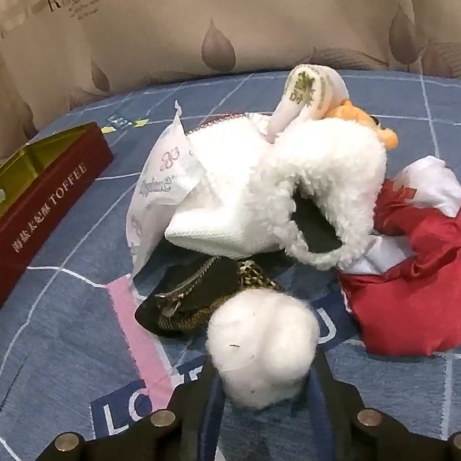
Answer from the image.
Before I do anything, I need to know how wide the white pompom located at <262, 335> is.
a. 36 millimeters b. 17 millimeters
a. 36 millimeters
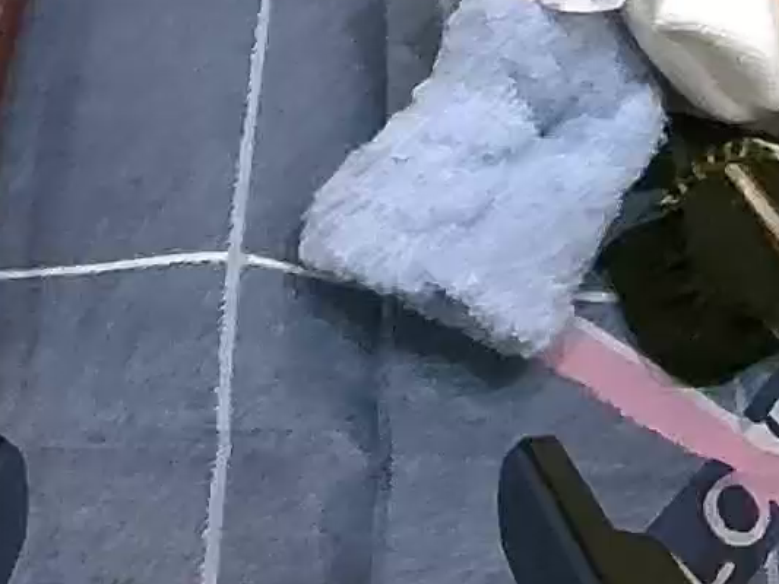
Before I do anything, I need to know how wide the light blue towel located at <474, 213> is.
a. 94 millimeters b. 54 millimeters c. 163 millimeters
b. 54 millimeters
